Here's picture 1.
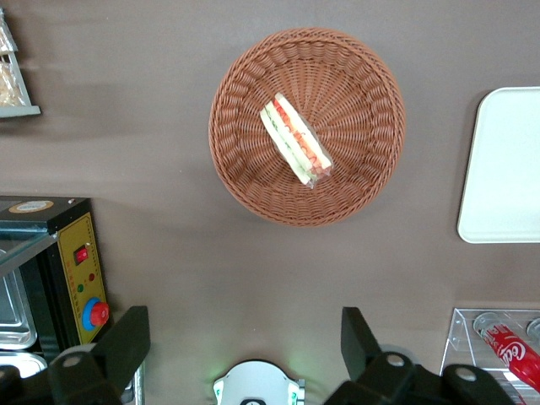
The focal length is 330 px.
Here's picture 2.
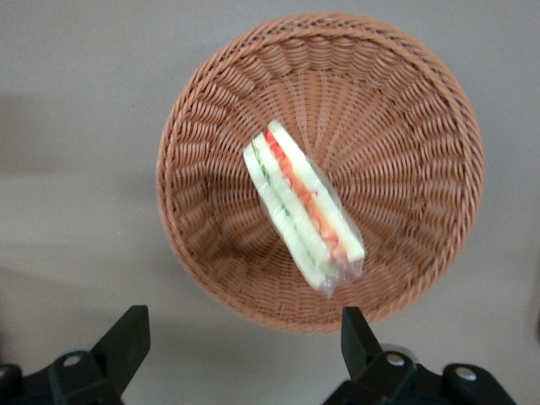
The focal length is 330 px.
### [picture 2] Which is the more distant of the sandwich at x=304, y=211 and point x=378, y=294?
point x=378, y=294

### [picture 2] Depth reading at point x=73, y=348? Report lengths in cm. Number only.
41.1

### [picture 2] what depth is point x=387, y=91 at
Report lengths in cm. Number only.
30.6

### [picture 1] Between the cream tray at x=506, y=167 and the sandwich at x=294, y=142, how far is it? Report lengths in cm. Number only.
37.8

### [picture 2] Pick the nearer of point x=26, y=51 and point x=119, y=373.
point x=119, y=373

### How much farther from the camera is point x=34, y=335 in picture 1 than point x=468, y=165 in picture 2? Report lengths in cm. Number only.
27.5

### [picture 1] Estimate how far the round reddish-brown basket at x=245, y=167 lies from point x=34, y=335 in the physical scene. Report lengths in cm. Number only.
46.0

